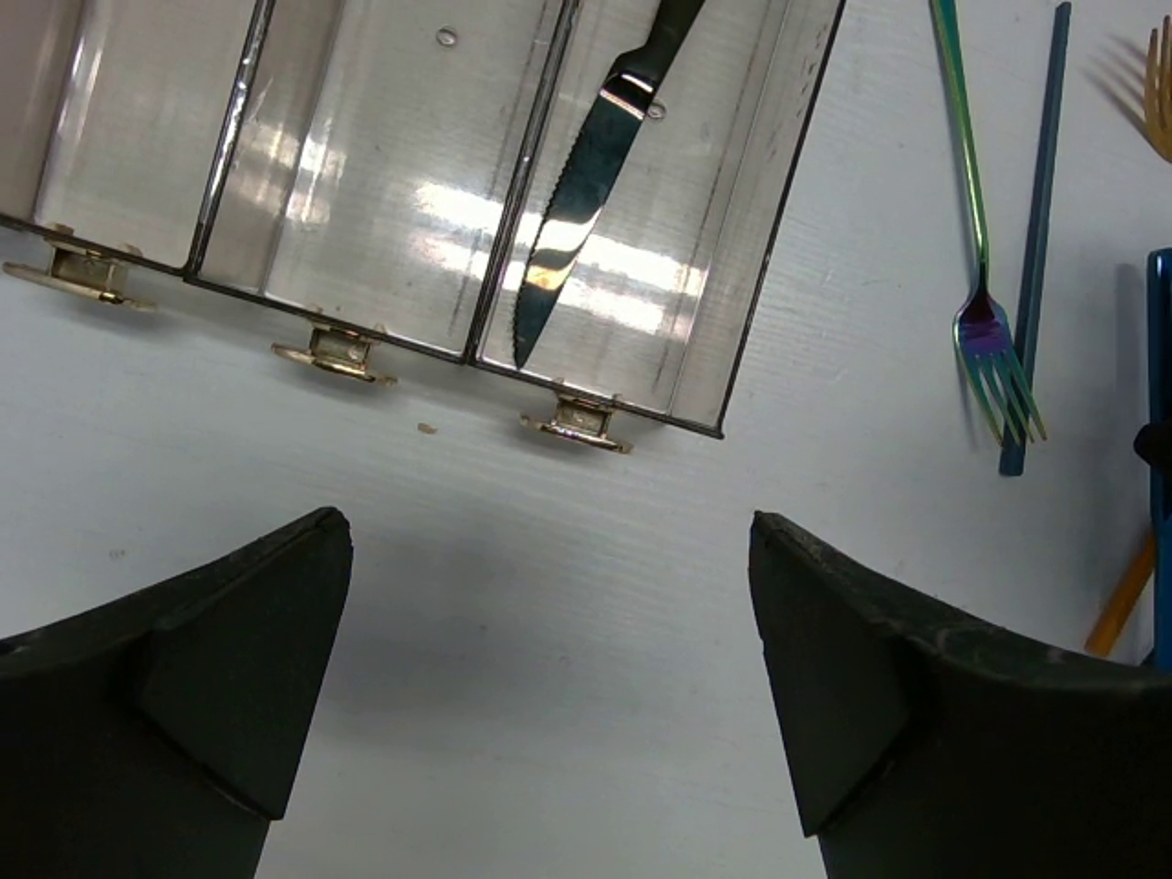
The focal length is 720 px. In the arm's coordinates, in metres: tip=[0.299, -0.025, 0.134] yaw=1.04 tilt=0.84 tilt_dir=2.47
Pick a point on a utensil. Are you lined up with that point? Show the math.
Utensil: at (636, 74)
Going straight down, the gripper lands at: (510, 473)
Gap right in the image ≈ 0.046 m
Gap up in the image ≈ 0.147 m
Image right, in the arm's axes = (cos(yaw), sin(yaw)) = (cos(1.04), sin(1.04)) = (0.506, 0.862)
Image up, in the arm's axes = (-sin(yaw), cos(yaw)) = (-0.862, 0.506)
Move = gap right · image right + gap up · image up = 0.046 · (0.506, 0.862) + 0.147 · (-0.862, 0.506) = (-0.103, 0.114) m
New position = tip + move = (0.299, -0.025) + (-0.103, 0.114) = (0.196, 0.089) m
Distance to move = √((-0.103)² + 0.114²) = 0.154 m
Lined up (within 0.02 m)? 0.154 ≥ 0.02, so no
